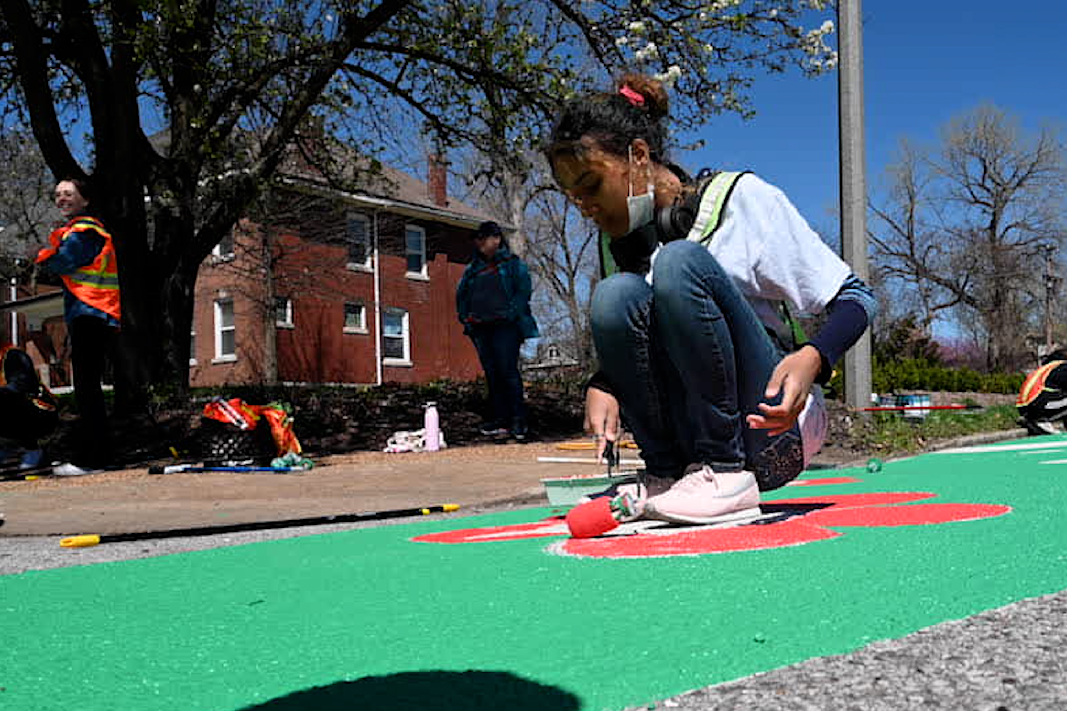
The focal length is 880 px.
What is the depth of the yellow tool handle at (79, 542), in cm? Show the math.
Opposite edges: (58, 543), (101, 539)
Actual size ≈ 17.3 cm
Size in pixels = √((101 − 58)² + (543 − 539)²) = 43 px
Distance from the camera = focal length × actual size / size in pixels = 880 × 17.3 / 43 = 354.0 cm
